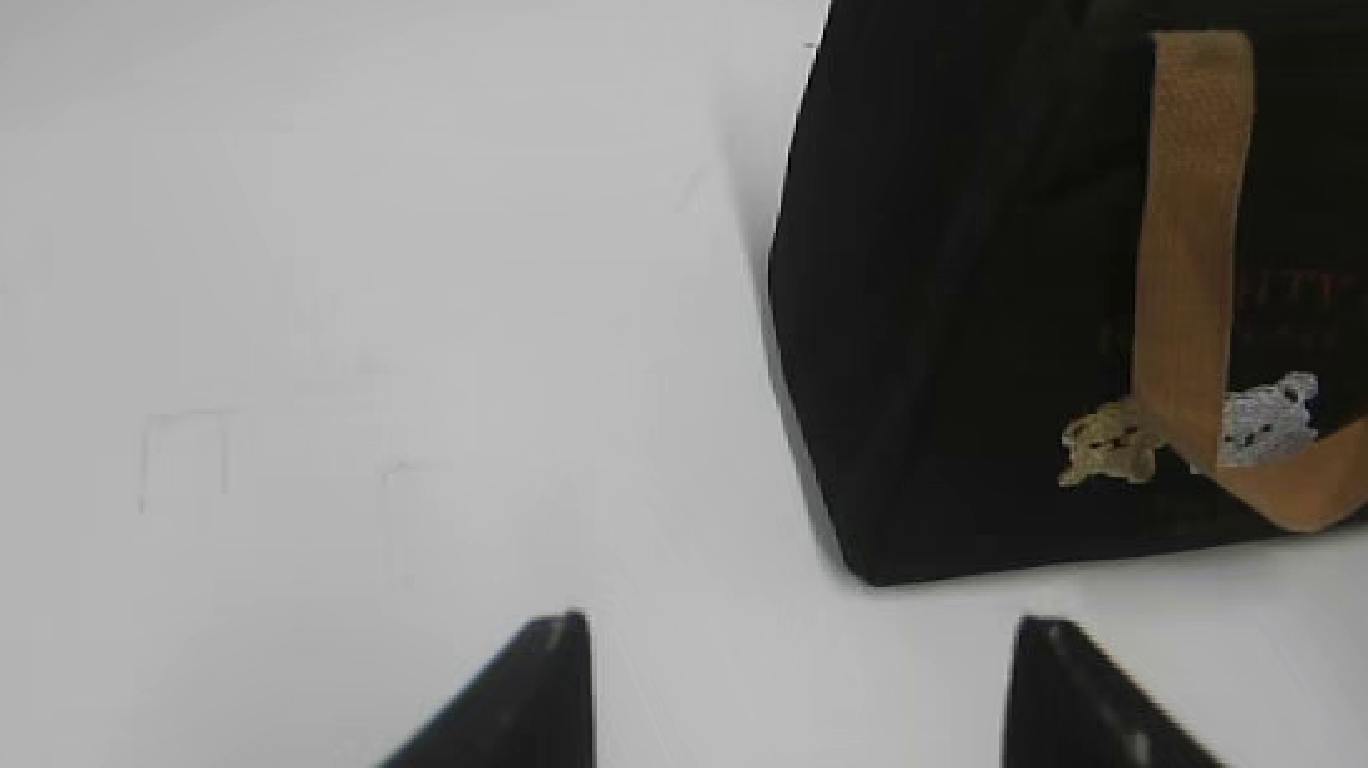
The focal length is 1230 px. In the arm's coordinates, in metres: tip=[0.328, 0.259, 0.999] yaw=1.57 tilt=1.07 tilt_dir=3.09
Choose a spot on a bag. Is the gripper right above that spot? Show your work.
Bag: pixel (1173, 249)
Where the gripper would land: below the picture
Gap right in the picture ~ 0.106 m
Gap up in the picture ~ 0.178 m
Picture right, in the arm's axes = (cos(yaw), sin(yaw)) = (cos(1.57), sin(1.57)) = (0.001, 1.000)
Picture up, in the arm's axes = (-sin(yaw), cos(yaw)) = (-1.000, 0.001)
Move = gap right * picture right + gap up * picture up = 0.106 * (0.001, 1.000) + 0.178 * (-1.000, 0.001) = (-0.178, 0.106) m
Target = tip + move = (0.328, 0.259) + (-0.178, 0.106) = (0.150, 0.365) m
Length of the move = sqrt((-0.178)**2 + 0.106**2) = 0.207 m
Lined up (within 0.02 m)? 0.207 >= 0.02, so no
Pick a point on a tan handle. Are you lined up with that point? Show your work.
Tan handle: pixel (1203, 111)
Where the gripper would land: below the picture
Gap right in the picture ~ 0.102 m
Gap up in the picture ~ 0.187 m
Picture right, in the arm's axes = (cos(yaw), sin(yaw)) = (cos(1.57), sin(1.57)) = (0.001, 1.000)
Picture up, in the arm's axes = (-sin(yaw), cos(yaw)) = (-1.000, 0.001)
Move = gap right * picture right + gap up * picture up = 0.102 * (0.001, 1.000) + 0.187 * (-1.000, 0.001) = (-0.187, 0.102) m
Target = tip + move = (0.328, 0.259) + (-0.187, 0.102) = (0.141, 0.361) m
Length of the move = sqrt((-0.187)**2 + 0.102**2) = 0.213 m
Lined up (within 0.02 m)? 0.213 >= 0.02, so no
